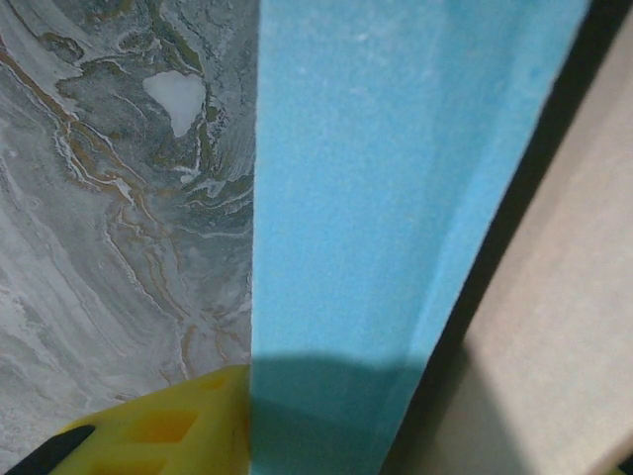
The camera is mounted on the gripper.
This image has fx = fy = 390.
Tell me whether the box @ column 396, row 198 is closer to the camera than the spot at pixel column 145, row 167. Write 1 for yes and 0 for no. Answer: 1
